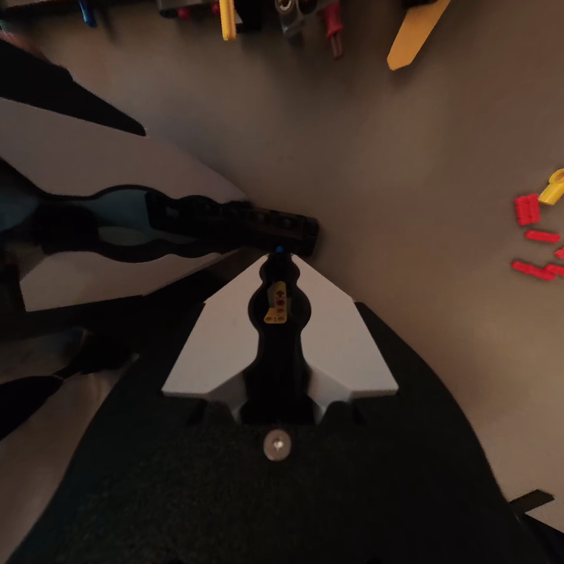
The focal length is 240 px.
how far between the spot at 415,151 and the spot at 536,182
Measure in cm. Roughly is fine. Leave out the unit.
6
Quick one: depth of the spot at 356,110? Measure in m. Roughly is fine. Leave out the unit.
0.12
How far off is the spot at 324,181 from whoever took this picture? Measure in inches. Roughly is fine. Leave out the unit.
5
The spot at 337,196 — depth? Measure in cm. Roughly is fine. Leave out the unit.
14
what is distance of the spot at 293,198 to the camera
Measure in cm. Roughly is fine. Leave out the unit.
14
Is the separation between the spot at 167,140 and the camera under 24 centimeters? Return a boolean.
true
